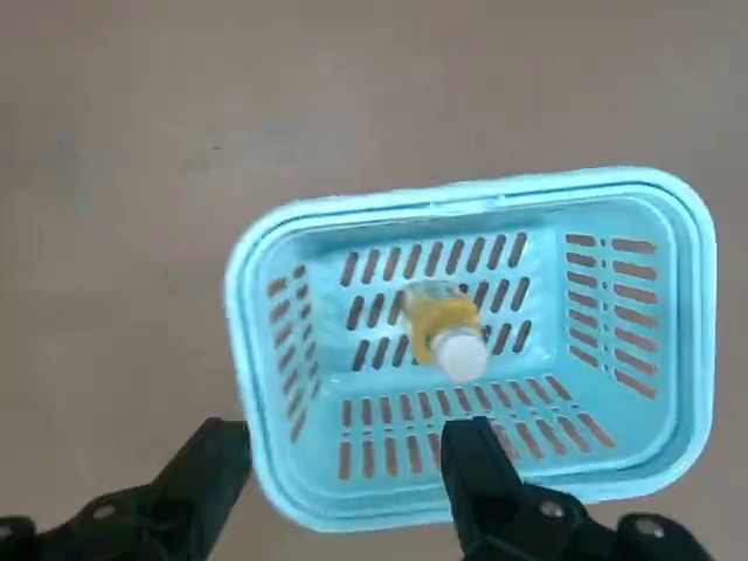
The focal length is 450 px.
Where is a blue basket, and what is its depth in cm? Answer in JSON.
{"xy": [588, 269], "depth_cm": 41.4}
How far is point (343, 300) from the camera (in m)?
0.472
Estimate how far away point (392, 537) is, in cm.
52.6
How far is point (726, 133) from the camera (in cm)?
45.9
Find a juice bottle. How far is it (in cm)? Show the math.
Pixel: (442, 316)
Edge pixels: (411, 338), (479, 323)
Size in pixels = sqrt((479 - 411)**2 + (338 - 323)**2) = 70 px
Real size ~ 5.8 cm
Distance from the camera = focal length * real size / size in pixels = 450 * 5.8 / 70 = 37.3 cm
